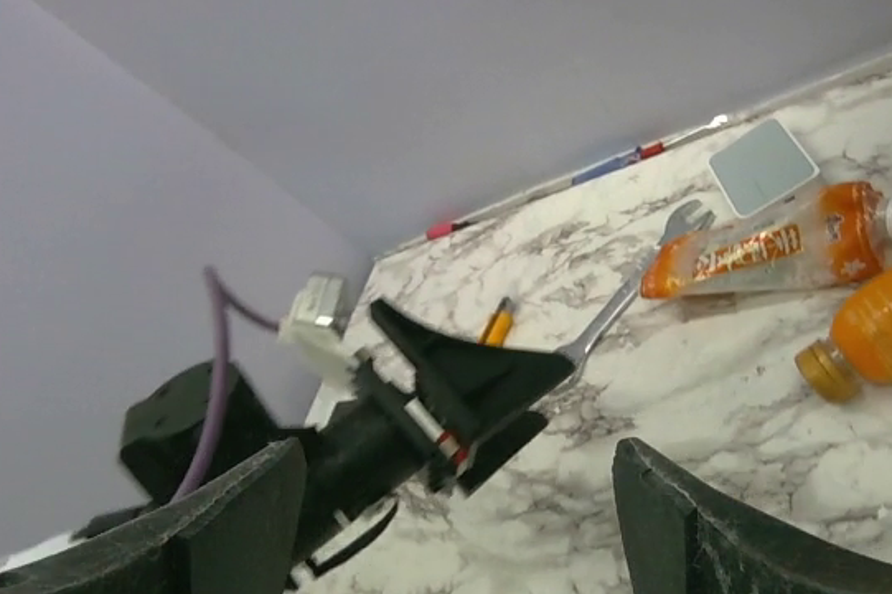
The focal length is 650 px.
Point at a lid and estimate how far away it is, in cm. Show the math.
Pixel: (830, 375)
Opposite edges: (806, 346), (847, 400)
Span in pixels = √((847 - 806)² + (400 - 346)²) = 68 px
True span ≈ 4.2 cm
Depth = focal length · true span / span in pixels = 650 · 4.2 / 68 = 40.1 cm
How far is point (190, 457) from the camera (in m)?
0.313
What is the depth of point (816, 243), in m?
0.451
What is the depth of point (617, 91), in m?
0.680
